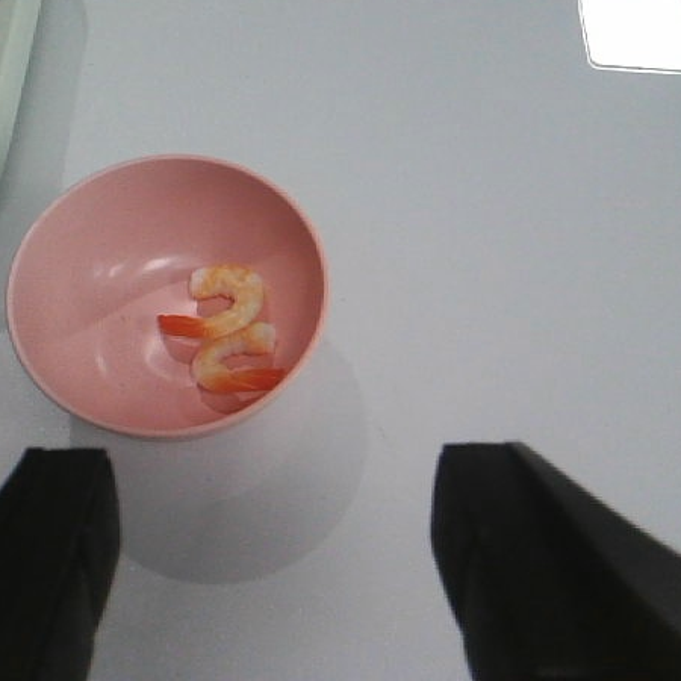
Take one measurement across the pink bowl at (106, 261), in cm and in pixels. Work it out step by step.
Real size ≈ 13.4 cm
Edges: (6, 296), (326, 296)
Size in pixels = 326 - 6 = 320 px
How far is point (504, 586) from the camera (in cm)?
8.5
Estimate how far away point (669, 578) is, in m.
0.078
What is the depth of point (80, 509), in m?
0.093
